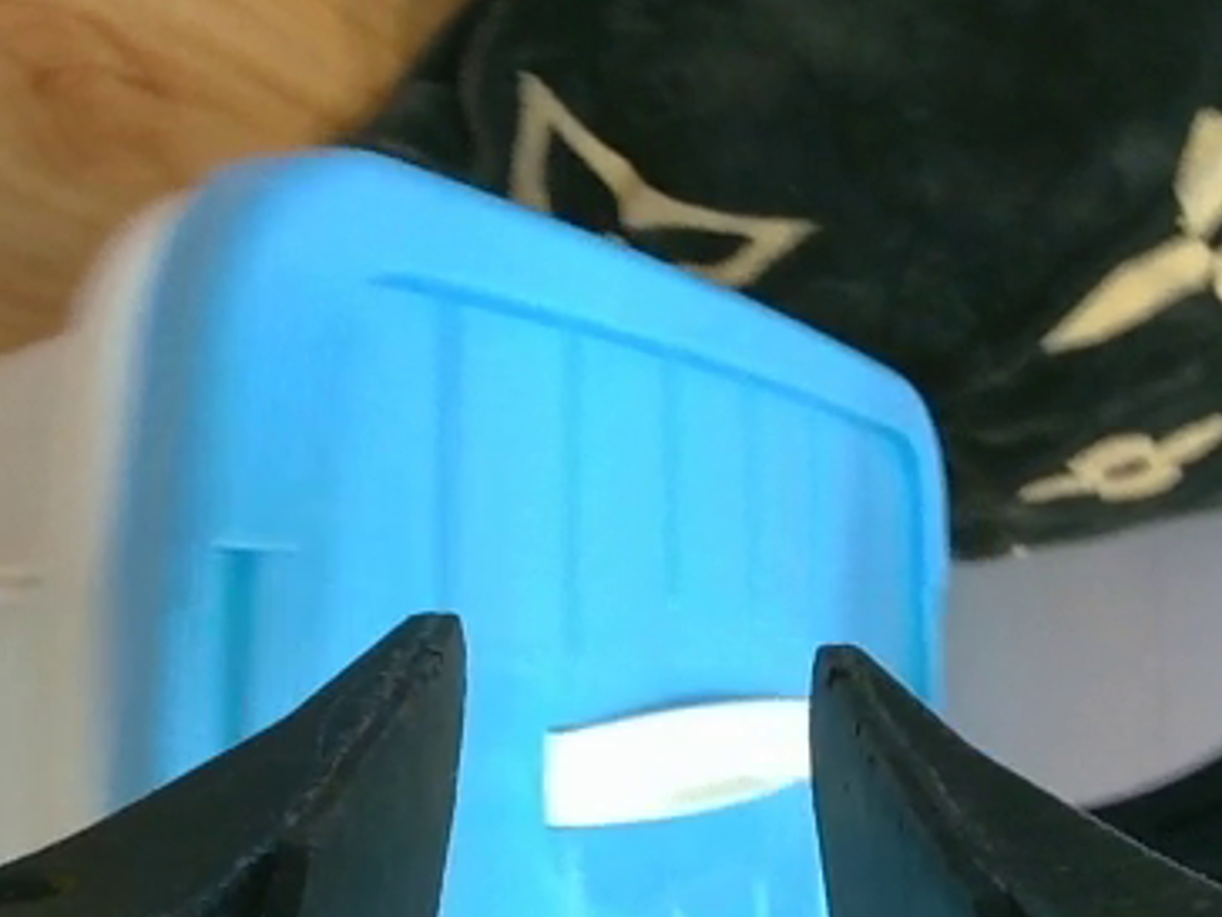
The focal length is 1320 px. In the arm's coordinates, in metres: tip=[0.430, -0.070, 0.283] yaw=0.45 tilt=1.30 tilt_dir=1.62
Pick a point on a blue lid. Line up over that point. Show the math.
Blue lid: at (421, 398)
Going straight down, the gripper lands at: (149, 675)
Offset right in the image ≈ 0.051 m
Offset up in the image ≈ 0.057 m
Image right, in the arm's axes = (cos(yaw), sin(yaw)) = (cos(0.45), sin(0.45)) = (0.900, 0.435)
Image up, in the arm's axes = (-sin(yaw), cos(yaw)) = (-0.435, 0.900)
Move = offset right × image right + offset up × image up = 0.051 × (0.900, 0.435) + 0.057 × (-0.435, 0.900) = (0.021, 0.073) m
Target = tip + move = (0.430, -0.070) + (0.021, 0.073) = (0.451, 0.003) m
Distance to move = √(0.021² + 0.073²) = 0.076 m
Lined up to begin with (within 0.02 m)? 0.076 ≥ 0.02, so no
